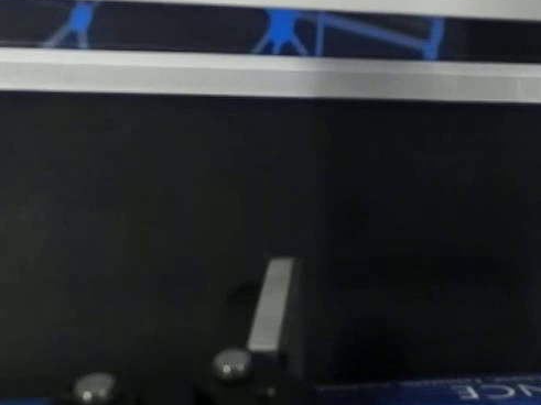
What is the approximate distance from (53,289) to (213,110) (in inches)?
2.14

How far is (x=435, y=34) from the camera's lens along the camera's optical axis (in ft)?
0.475

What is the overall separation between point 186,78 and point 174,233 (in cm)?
3.6

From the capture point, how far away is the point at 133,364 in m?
0.189

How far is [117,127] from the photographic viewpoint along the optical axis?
0.619ft

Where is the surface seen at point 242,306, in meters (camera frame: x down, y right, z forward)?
(0.024, -0.006, 0.189)

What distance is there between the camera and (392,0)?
0.435 ft

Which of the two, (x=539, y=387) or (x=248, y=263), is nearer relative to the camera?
(x=539, y=387)

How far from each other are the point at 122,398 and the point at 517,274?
0.379 feet

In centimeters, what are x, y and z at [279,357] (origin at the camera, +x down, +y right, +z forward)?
(2.4, 0.2, 12.3)

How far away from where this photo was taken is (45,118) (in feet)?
0.618

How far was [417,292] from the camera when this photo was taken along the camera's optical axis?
7.50 inches

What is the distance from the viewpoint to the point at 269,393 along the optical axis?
4.28 inches

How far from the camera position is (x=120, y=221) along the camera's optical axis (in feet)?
0.621

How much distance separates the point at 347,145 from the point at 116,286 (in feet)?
0.205

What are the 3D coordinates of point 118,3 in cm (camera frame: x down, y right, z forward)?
(-3.4, -2.5, 13.9)

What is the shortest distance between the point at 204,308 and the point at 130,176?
0.035 metres

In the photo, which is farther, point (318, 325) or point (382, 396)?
point (318, 325)

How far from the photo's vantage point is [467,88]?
0.187m

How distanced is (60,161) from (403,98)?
3.17 inches
